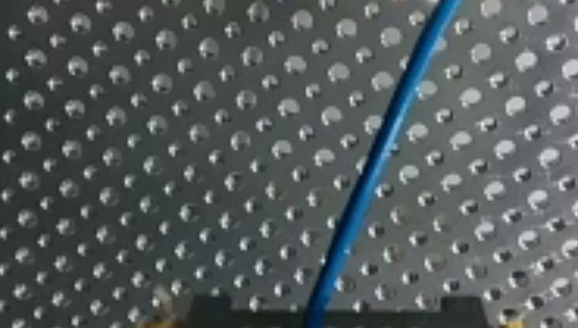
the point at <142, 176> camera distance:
453 mm.
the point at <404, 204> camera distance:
436 mm.
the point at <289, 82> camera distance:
429 mm.
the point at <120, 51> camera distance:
438 mm.
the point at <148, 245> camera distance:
465 mm.
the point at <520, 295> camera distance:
439 mm.
